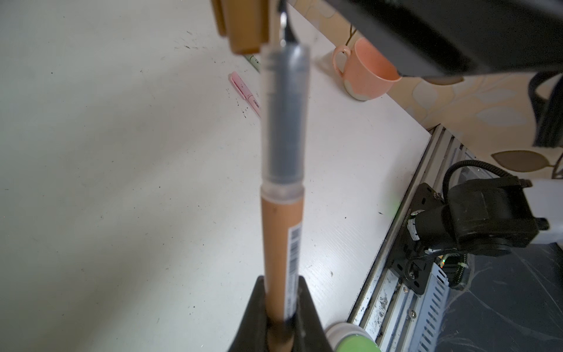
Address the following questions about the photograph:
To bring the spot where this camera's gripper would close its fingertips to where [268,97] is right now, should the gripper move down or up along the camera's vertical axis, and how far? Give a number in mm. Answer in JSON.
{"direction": "up", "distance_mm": 67}

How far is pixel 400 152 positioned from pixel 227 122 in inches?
14.46

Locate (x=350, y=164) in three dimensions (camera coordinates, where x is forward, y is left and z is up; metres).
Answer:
(0.378, -0.134, 0.020)

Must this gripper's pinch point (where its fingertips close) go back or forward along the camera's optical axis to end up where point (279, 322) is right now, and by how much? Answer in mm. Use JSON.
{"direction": "back", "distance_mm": 25}

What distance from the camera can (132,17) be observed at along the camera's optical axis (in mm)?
358

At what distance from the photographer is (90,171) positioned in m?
0.250

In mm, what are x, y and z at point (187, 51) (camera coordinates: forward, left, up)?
(364, 174, 215)

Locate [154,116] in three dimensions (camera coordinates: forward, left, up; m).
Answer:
(0.301, 0.194, 0.085)

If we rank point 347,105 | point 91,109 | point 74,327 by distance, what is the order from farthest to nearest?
point 347,105
point 91,109
point 74,327

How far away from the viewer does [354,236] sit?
32.4cm

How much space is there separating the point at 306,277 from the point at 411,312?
172 millimetres

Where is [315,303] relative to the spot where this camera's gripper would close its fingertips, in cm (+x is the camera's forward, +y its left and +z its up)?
(17.5, -4.8, -11.4)

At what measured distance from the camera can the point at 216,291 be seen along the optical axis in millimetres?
242

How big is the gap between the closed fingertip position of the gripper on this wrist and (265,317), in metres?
0.026

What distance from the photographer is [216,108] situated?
337 millimetres

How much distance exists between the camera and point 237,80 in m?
0.370

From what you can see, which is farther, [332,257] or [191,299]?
[332,257]

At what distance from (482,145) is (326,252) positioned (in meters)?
0.508

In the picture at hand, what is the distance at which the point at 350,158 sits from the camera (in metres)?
0.383

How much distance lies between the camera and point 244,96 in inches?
14.17

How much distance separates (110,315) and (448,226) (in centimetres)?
44.9

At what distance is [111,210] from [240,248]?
6.50 inches

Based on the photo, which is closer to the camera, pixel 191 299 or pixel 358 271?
pixel 191 299

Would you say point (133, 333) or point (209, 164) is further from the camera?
point (209, 164)

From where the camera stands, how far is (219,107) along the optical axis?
34.0 cm

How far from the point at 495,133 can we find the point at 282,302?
655 mm

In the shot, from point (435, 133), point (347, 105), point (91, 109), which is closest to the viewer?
point (91, 109)
